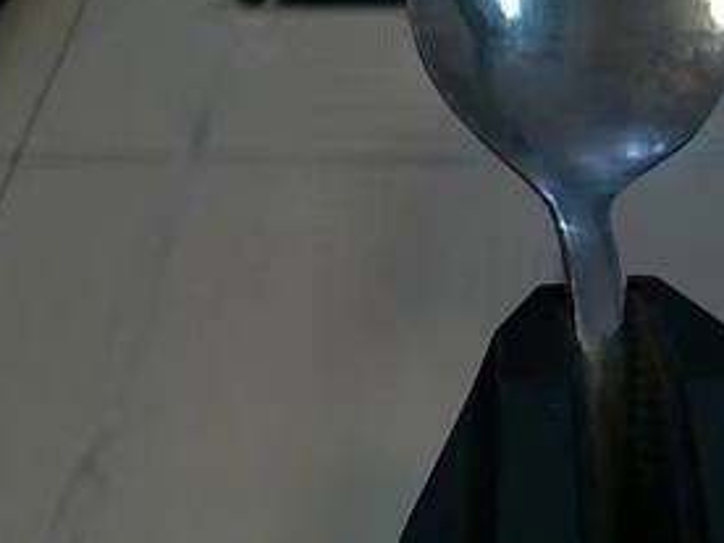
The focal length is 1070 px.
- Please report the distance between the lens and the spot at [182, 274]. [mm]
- Around 987 millimeters.
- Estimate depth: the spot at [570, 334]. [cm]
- Around 9.2 centimeters.
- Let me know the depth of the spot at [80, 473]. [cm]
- Around 90.1 centimeters.
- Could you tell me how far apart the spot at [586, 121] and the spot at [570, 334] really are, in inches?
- Around 1.3 inches.
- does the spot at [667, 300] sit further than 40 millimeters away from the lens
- Yes.
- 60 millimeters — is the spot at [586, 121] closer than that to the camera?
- No.
